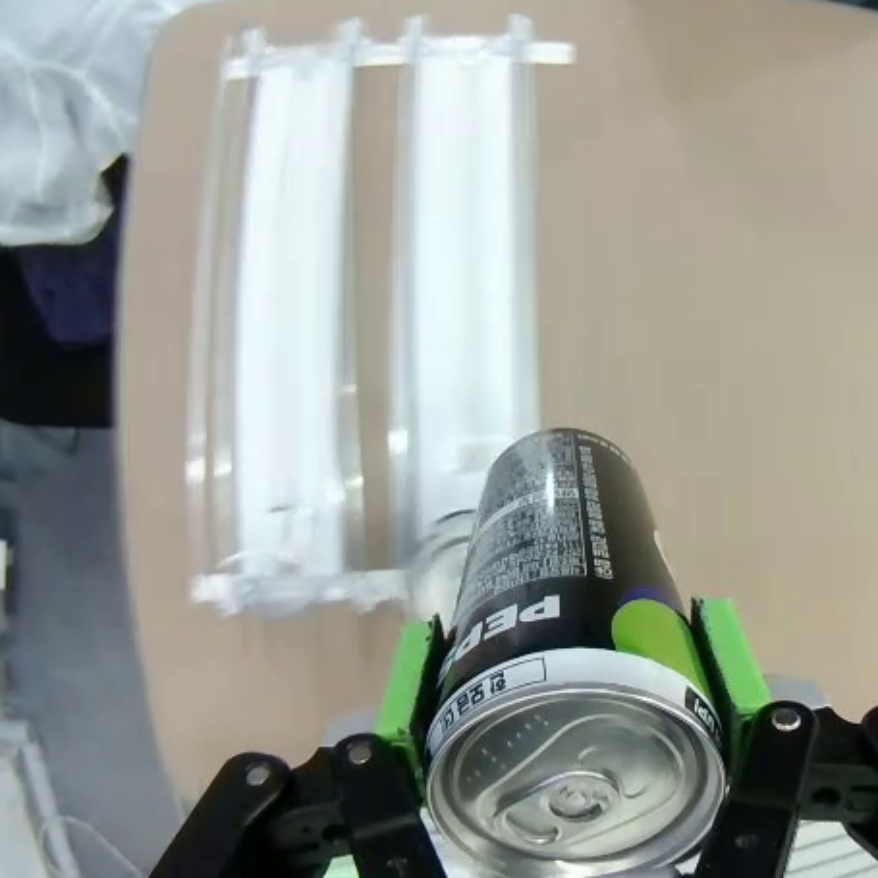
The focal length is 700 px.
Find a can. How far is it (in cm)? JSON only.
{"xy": [574, 738], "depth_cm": 10.0}
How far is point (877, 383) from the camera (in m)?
0.474
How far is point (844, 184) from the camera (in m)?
0.476
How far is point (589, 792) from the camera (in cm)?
10.2
